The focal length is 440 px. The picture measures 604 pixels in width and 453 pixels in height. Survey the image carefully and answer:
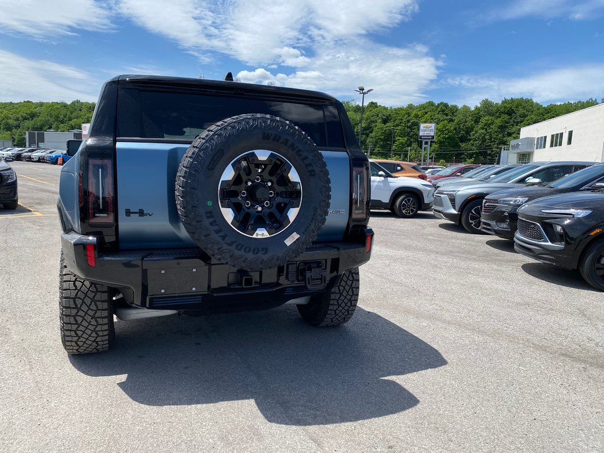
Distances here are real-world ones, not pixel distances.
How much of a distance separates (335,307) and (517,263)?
4470 mm

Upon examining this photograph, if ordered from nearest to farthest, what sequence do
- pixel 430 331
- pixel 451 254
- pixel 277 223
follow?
pixel 277 223 < pixel 430 331 < pixel 451 254

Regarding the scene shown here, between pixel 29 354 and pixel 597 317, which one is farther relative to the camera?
pixel 597 317

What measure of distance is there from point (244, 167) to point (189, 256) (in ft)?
2.18

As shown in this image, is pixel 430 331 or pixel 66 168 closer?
pixel 66 168

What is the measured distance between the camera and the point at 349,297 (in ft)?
12.7

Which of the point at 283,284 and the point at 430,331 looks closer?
the point at 283,284

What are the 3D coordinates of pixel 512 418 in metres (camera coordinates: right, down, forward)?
(1.29, 1.17, 2.69)

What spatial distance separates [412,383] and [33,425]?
2.36 metres

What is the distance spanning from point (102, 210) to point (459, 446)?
246 cm

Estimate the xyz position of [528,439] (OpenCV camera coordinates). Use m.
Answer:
(1.28, 1.20, 2.48)

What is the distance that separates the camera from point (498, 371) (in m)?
3.31

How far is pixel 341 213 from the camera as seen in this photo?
331cm

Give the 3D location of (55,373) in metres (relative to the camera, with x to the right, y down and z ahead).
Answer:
(-1.73, 1.03, 3.09)

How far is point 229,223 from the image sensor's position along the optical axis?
2689 millimetres

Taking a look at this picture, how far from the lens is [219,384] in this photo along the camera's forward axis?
9.85 feet

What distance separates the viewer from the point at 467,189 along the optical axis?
993cm

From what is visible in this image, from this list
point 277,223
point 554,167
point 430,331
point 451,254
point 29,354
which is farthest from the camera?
point 554,167

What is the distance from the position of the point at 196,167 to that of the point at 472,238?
797 cm

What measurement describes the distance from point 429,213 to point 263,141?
41.2ft

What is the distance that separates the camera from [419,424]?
259cm

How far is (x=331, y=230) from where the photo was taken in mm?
3344

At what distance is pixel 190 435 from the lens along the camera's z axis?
2.43 meters
